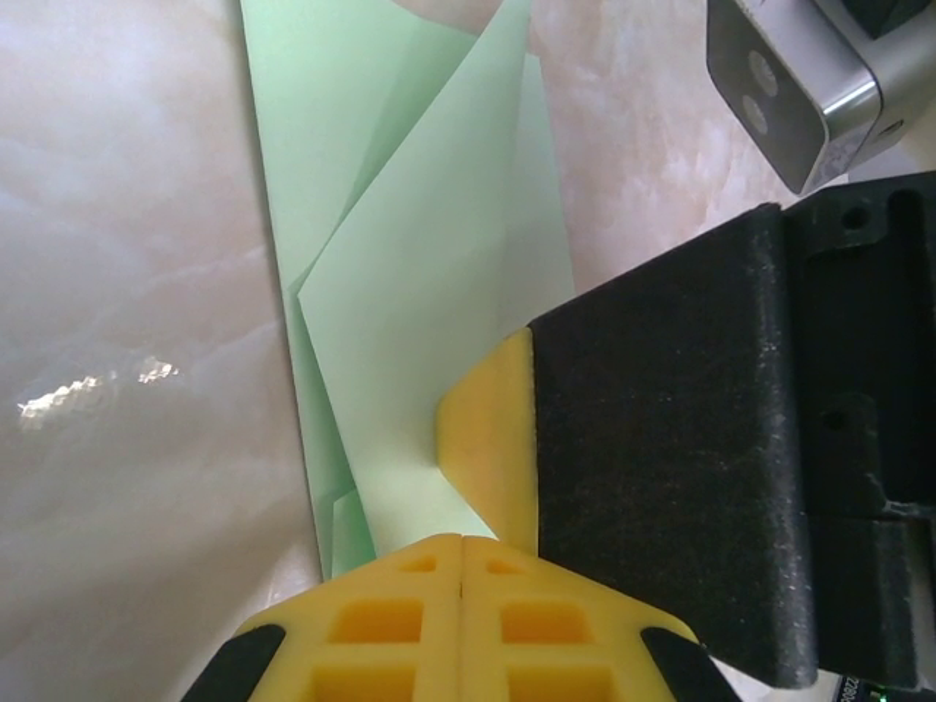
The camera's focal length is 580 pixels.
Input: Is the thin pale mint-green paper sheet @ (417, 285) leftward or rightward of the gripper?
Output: For the thin pale mint-green paper sheet @ (417, 285), it's left.
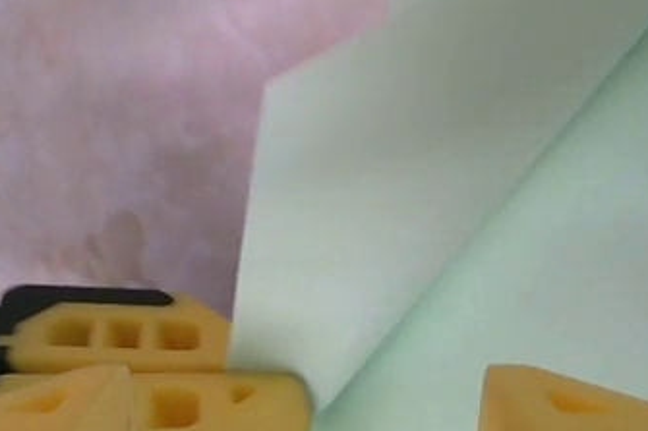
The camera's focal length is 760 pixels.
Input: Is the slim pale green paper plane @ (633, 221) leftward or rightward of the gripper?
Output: For the slim pale green paper plane @ (633, 221), it's right.
